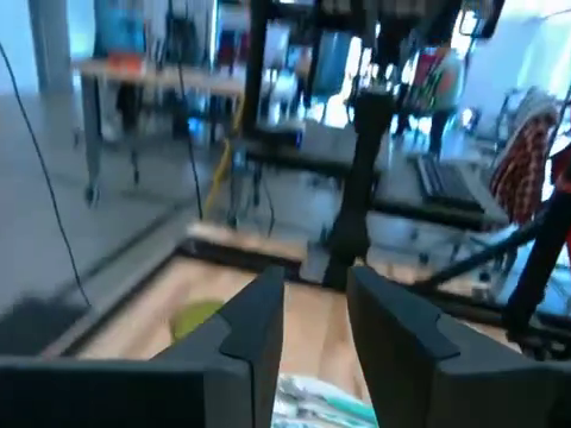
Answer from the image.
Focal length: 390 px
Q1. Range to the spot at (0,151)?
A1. 4126mm

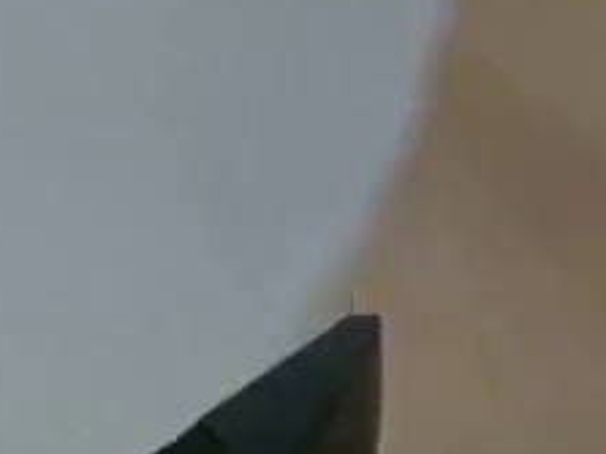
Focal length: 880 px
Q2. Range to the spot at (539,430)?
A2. 187mm

